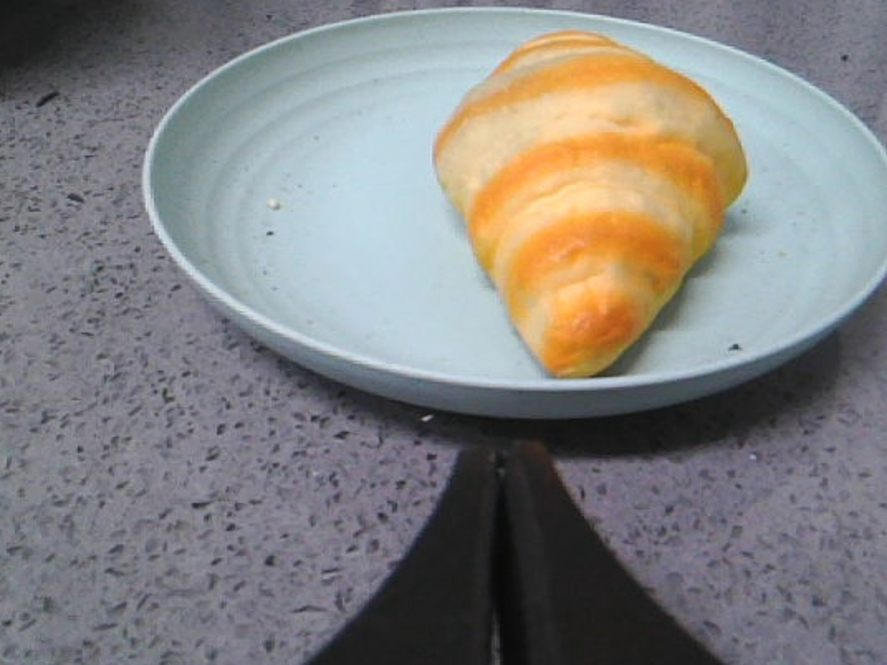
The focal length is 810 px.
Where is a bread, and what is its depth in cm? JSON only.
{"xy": [591, 192], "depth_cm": 18.8}
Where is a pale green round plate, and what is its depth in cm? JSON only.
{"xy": [272, 207], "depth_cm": 23.6}
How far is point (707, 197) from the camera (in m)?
0.204
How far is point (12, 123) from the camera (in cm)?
27.9
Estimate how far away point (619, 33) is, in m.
0.301
